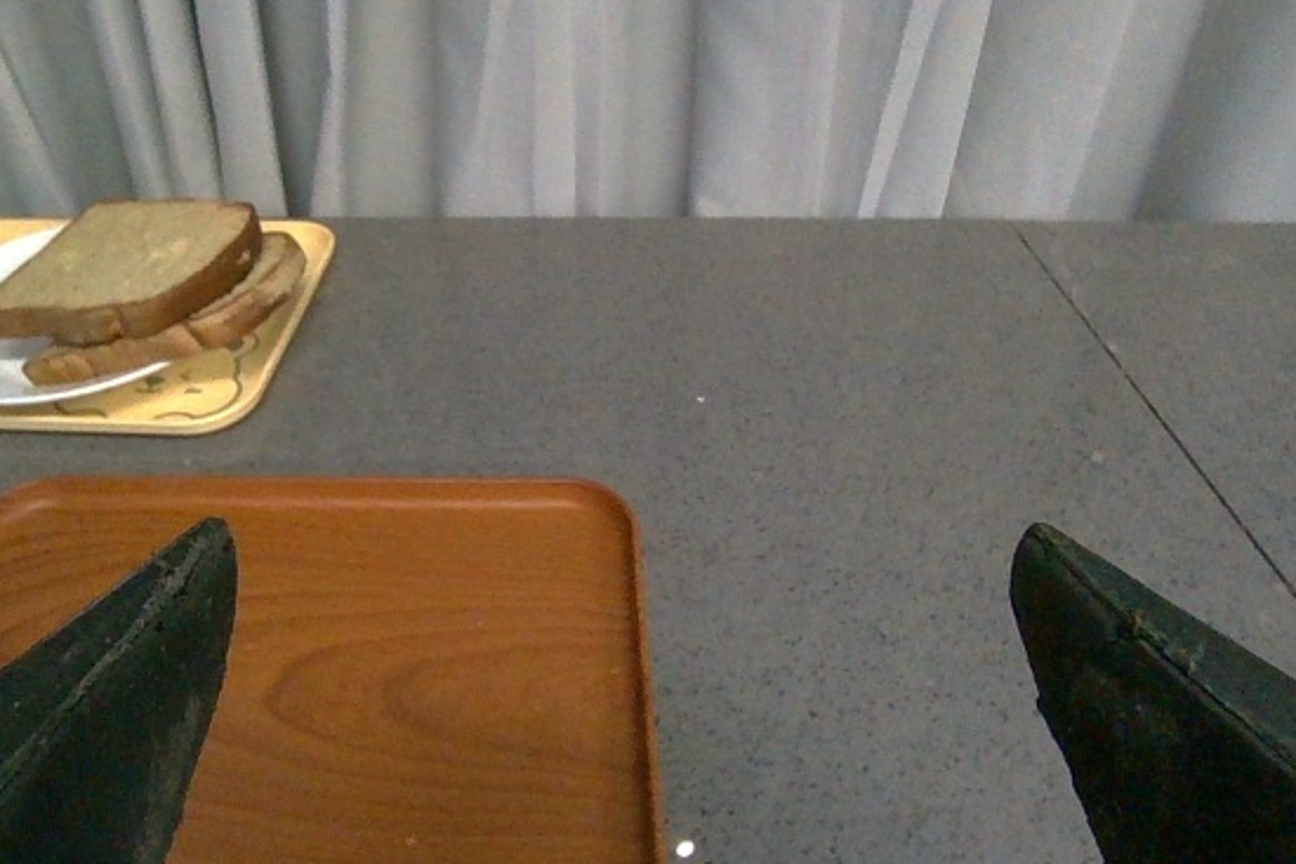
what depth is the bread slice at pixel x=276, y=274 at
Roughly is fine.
0.53 metres
